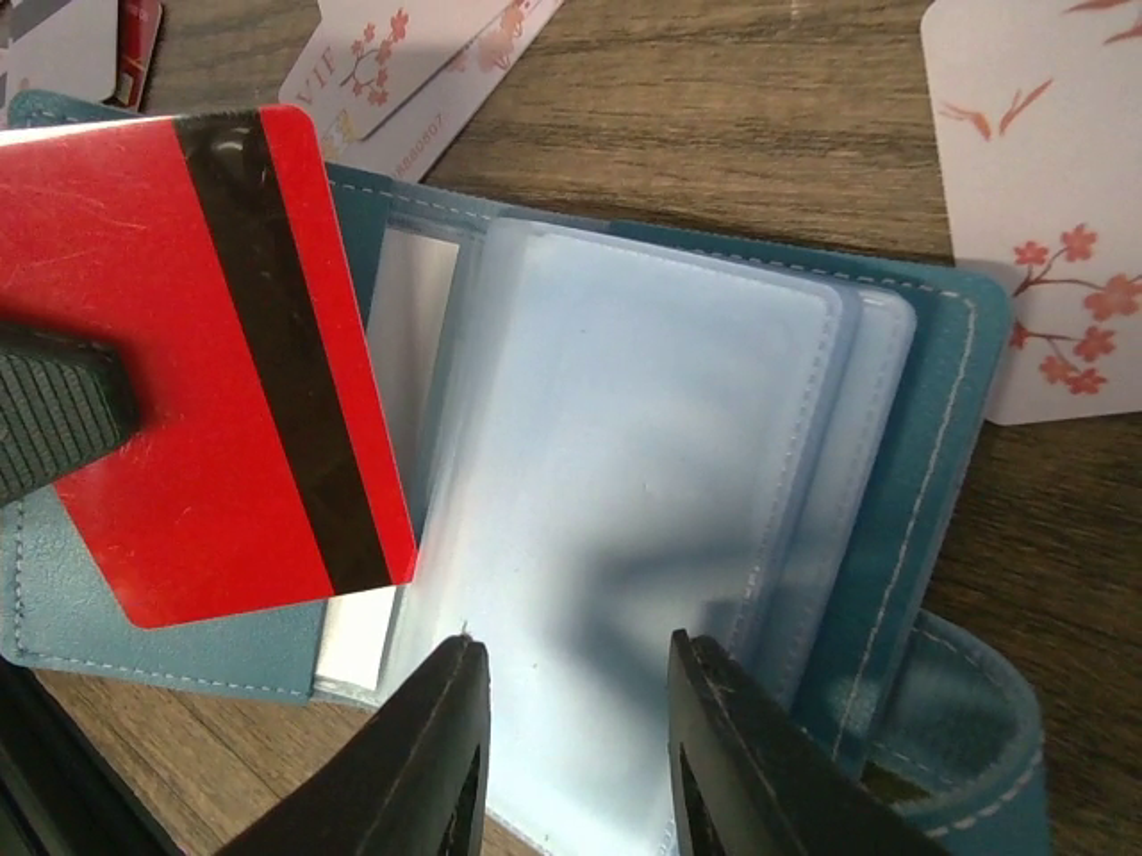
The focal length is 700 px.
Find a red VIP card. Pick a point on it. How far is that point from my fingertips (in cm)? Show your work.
Where the fingertips would meet: at (578, 679), depth: about 9.5 cm
Red VIP card: at (175, 241), depth: about 9.6 cm
Ahead = object depth - fingertip depth = 9.6 - 9.5 = 0.1 cm
Right of the fingertips: about -5.6 cm
Down from the fingertips: about -6.0 cm
Total distance = sqrt(ahead^2 + right^2 + down^2) = sqrt(0.1^2 + (-5.6)^2 + (-6.0)^2) = 8.2 cm
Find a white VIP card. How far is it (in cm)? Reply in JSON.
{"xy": [375, 52], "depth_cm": 14.7}
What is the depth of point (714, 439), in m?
0.093
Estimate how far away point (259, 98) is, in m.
0.173
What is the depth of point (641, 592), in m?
0.100
